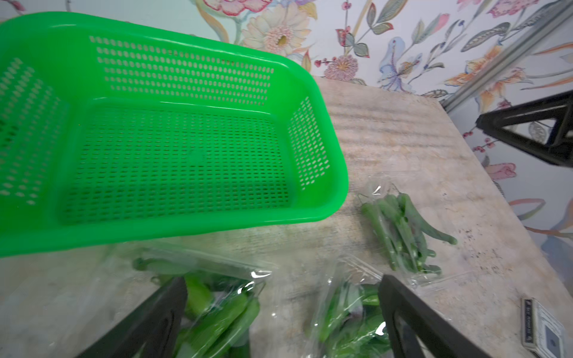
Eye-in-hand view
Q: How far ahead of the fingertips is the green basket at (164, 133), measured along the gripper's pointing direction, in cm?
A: I'd say 23.8cm.
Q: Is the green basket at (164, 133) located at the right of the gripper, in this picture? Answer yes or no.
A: no
